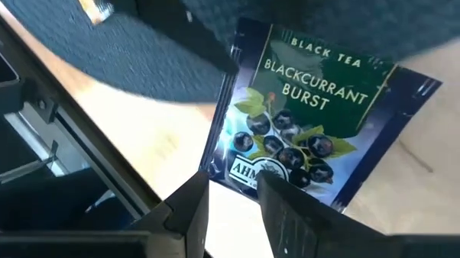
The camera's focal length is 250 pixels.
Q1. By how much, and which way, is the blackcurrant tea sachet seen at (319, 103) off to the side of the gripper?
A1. 2.9 cm right

